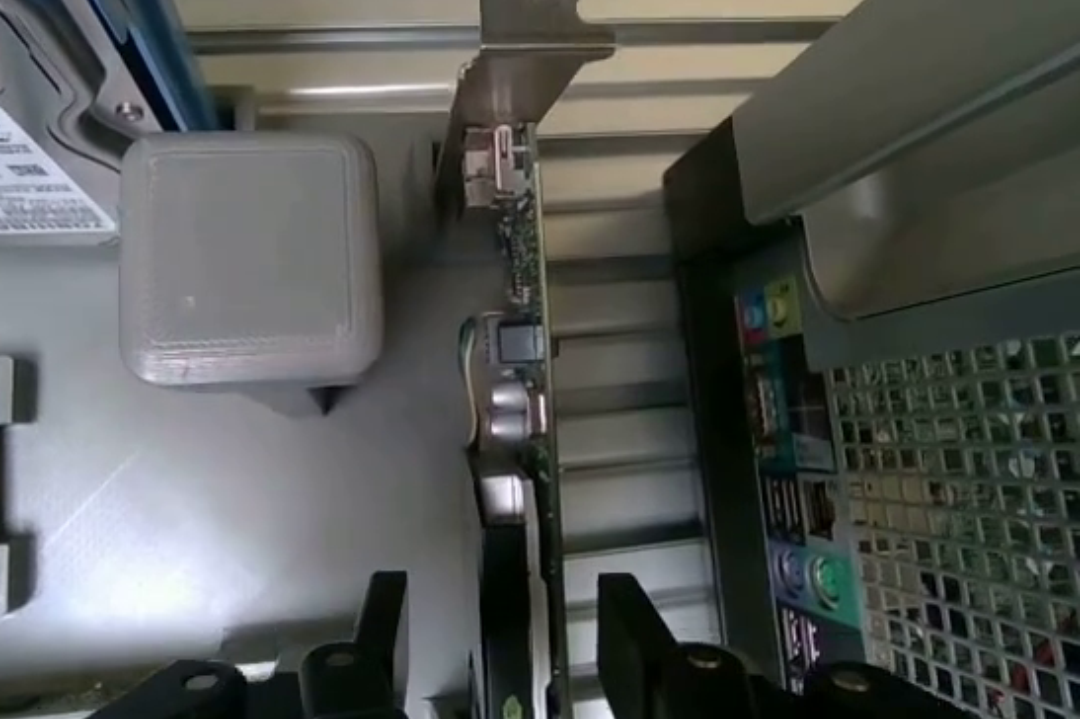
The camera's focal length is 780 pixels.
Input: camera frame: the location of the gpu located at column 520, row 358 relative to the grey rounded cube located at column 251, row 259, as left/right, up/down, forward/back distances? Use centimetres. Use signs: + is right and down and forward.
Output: [+3.5, +1.5, +6.5]
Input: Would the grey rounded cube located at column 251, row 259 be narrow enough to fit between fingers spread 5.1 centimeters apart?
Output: yep
